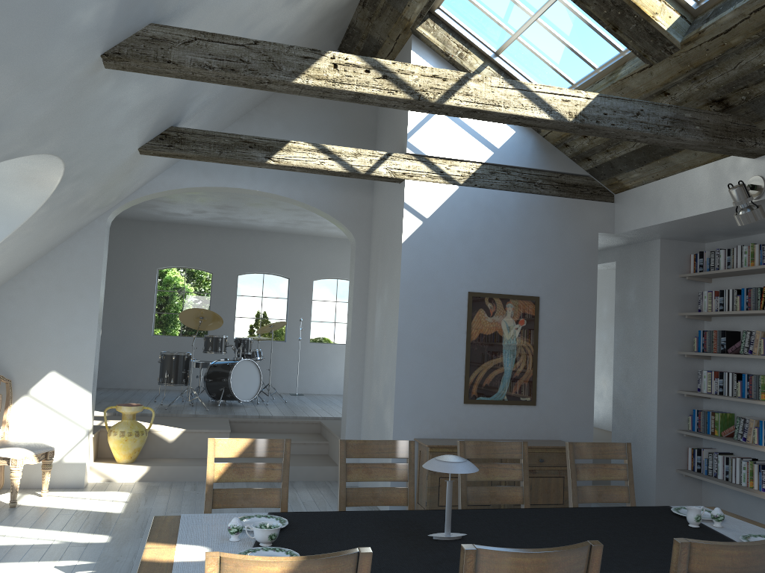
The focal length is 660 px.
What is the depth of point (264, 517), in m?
2.966
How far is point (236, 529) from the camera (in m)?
2.729
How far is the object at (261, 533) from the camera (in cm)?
271.4
